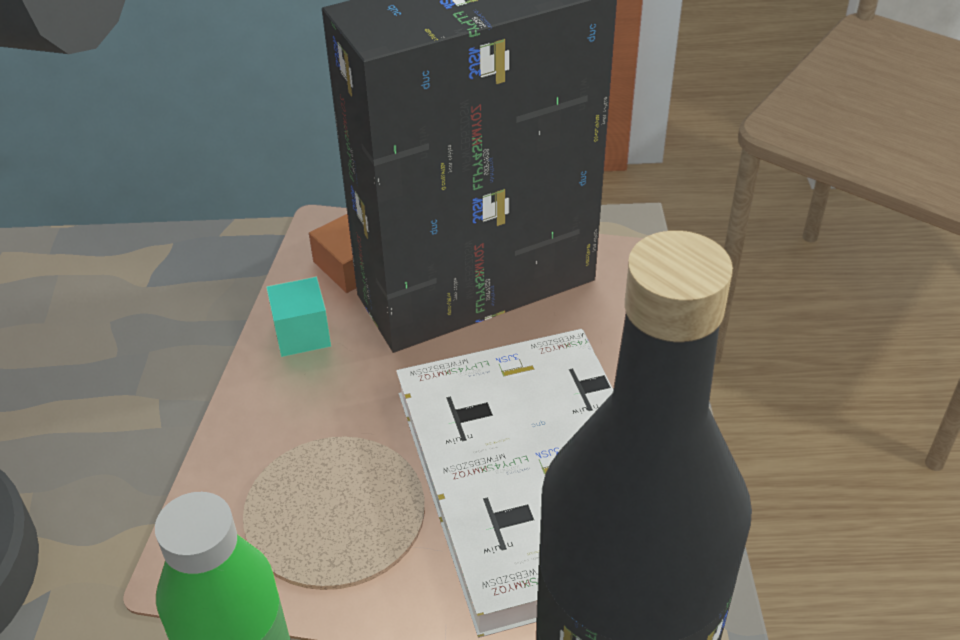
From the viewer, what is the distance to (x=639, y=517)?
1.239 feet

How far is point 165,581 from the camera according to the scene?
46.3 cm

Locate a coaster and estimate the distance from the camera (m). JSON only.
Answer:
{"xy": [334, 512], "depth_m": 0.633}

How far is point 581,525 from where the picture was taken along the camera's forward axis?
1.282 feet

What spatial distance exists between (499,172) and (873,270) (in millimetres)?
1557

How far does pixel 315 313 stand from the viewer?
0.706 m

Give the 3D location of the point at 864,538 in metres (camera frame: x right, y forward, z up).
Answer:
(0.557, 1.651, -0.317)

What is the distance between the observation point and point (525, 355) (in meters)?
0.692

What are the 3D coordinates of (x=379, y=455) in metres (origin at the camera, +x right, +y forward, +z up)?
(-0.058, 0.661, -0.079)

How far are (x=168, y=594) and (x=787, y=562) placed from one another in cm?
131.3

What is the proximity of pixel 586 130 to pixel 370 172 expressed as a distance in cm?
13.5

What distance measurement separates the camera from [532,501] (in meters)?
0.615

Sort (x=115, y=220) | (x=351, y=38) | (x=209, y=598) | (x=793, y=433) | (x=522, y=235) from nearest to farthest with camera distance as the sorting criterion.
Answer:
1. (x=209, y=598)
2. (x=351, y=38)
3. (x=522, y=235)
4. (x=115, y=220)
5. (x=793, y=433)

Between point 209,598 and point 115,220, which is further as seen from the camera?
point 115,220

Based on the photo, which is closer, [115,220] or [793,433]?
[115,220]

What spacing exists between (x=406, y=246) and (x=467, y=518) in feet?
0.541

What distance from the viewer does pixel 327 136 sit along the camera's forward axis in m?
1.173

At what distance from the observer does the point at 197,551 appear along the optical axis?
44.0cm
